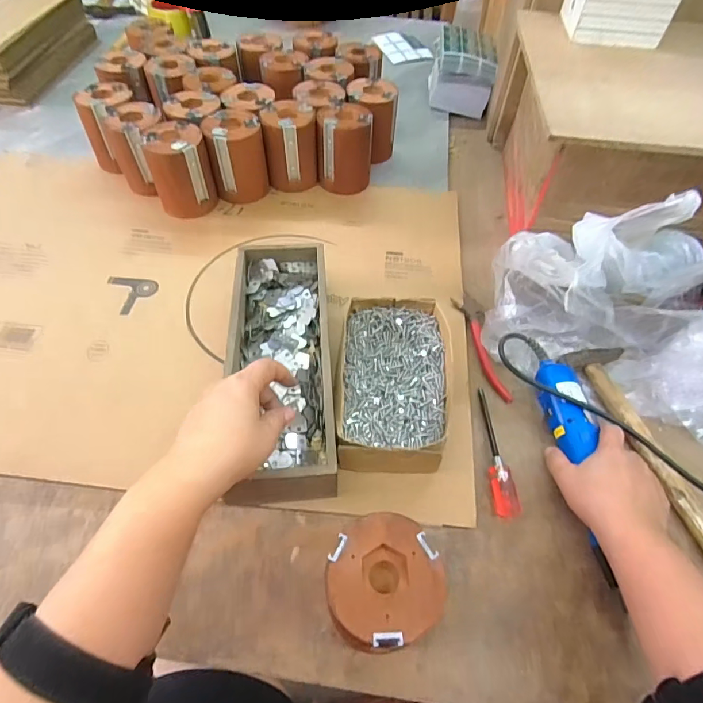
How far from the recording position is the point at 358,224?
63.3 centimetres

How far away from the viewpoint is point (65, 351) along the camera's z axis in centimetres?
49.1

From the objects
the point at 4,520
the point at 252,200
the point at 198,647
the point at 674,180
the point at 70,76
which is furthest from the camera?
the point at 70,76

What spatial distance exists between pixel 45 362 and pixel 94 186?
0.311 metres

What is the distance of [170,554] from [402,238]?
1.600 ft

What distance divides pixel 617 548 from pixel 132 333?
513 millimetres

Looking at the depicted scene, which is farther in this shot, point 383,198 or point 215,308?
point 383,198

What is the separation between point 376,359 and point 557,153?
297mm

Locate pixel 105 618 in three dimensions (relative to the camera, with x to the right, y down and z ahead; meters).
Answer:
(-0.124, 0.135, 0.225)

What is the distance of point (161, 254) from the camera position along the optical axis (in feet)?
1.929

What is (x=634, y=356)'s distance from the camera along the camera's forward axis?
1.715 feet

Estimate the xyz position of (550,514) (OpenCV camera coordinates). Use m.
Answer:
(0.186, 0.152, 0.413)

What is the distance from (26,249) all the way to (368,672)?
2.073 feet

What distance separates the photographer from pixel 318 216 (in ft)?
2.107

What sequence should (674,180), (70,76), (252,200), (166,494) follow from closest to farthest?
1. (166,494)
2. (674,180)
3. (252,200)
4. (70,76)

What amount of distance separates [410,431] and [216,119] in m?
0.492

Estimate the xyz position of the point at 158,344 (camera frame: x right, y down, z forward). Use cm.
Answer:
(-21.9, -0.8, 50.4)

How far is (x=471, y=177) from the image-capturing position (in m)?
0.723

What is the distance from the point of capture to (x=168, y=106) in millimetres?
615

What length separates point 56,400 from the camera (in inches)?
18.11

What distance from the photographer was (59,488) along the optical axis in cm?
41.8

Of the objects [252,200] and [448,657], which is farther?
[252,200]

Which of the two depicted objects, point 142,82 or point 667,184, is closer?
point 667,184
